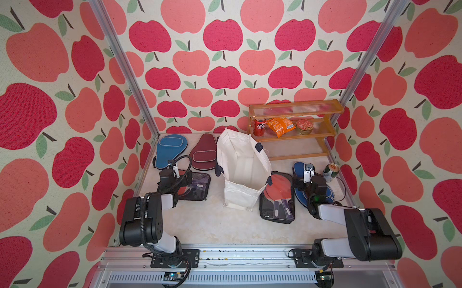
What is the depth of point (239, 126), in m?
1.236
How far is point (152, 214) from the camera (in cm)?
47.5
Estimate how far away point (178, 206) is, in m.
0.910
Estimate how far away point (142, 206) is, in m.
0.519
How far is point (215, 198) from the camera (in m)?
0.937
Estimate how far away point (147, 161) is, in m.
1.150
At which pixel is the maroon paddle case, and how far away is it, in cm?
(203, 153), 106.7 cm
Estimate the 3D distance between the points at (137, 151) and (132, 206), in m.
0.641
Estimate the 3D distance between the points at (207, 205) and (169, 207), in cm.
28.6
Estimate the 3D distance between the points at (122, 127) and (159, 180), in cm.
38.9
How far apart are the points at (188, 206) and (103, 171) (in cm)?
41.7
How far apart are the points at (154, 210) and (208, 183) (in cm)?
48.4
